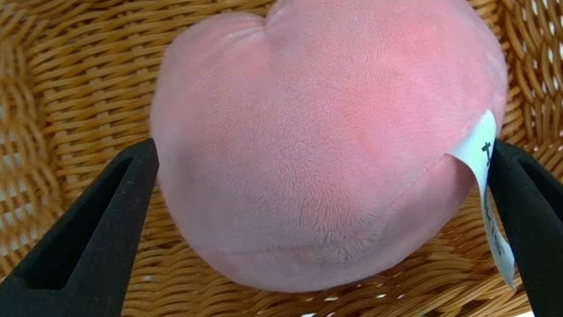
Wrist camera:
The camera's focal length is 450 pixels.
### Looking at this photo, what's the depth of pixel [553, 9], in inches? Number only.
7.2

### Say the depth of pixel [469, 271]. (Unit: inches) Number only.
5.7

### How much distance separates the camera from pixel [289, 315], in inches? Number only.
6.1

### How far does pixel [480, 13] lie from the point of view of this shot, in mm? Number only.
211

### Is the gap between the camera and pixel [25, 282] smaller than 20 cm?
Yes.

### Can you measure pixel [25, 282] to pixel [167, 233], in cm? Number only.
14.9

